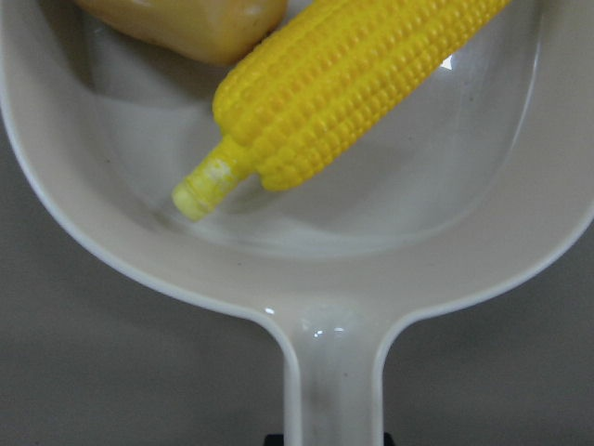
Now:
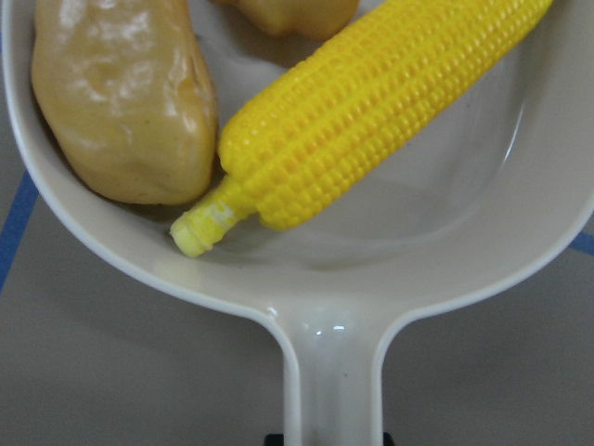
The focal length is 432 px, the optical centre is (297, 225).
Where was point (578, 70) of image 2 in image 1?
out of view
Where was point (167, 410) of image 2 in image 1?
[130, 365]
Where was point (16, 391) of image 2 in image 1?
out of view
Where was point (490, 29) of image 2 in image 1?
out of view
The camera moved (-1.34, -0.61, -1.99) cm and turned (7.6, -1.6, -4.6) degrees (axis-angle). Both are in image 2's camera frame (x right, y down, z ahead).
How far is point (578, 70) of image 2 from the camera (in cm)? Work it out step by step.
In image 1: out of view, so can't triangulate
Depth by eye ~ 17.8 cm
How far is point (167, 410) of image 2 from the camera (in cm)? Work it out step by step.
In image 1: (130, 365)
Lens distortion: small
Corrected for the turn = (130, 365) rotated by (-7.6, 1.6, 4.6) degrees = (122, 415)
Shift in x = 122 - 167 = -45 px
Pixels from centre = 122 - 297 = -175 px
Depth = (focal length * move right - pixels from centre * move ahead) / shift = (432 * (-1.34) - (-175) * (-1.99)) / (-45) = (-578.88 - 348.25) / (-45) = -927.13 / (-45) = 20.6 cm
